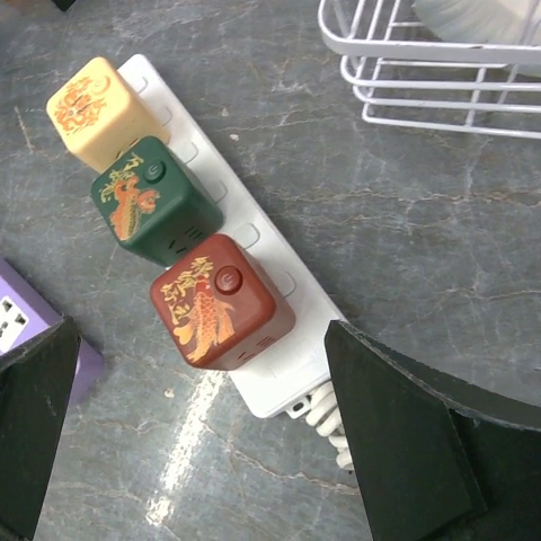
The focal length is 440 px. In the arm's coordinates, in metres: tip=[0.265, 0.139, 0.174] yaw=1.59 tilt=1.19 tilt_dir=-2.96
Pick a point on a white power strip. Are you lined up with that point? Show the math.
White power strip: pixel (289, 372)
Spot straight below the gripper: (284, 363)
Offset right in the picture ≈ 0.002 m
Offset up in the picture ≈ -0.005 m
Picture right, in the arm's axes = (cos(yaw), sin(yaw)) = (cos(1.59), sin(1.59)) = (-0.019, 1.000)
Picture up, in the arm's axes = (-sin(yaw), cos(yaw)) = (-1.000, -0.019)
Move = offset right × picture right + offset up × picture up = 0.002 × (-0.019, 1.000) + (-0.005) × (-1.000, -0.019) = (0.005, 0.002) m
Goal = tip + move = (0.265, 0.139) + (0.005, 0.002) = (0.270, 0.141) m
Length of the move = √(0.005² + 0.002²) = 0.005 m
Lined up (within 0.02 m)? 0.005 < 0.02, so yes
